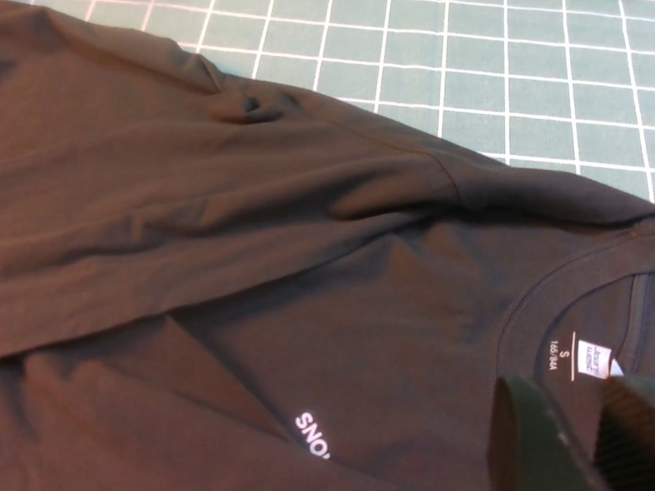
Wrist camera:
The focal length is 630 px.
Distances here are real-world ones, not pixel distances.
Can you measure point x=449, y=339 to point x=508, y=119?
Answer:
around 18 cm
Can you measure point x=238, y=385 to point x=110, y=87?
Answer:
around 24 cm
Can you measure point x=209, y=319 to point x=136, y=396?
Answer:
around 6 cm
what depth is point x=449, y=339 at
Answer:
around 35 cm
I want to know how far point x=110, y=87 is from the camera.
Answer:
around 46 cm
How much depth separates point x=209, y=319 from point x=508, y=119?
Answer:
around 8 cm
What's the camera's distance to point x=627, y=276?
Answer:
around 36 cm
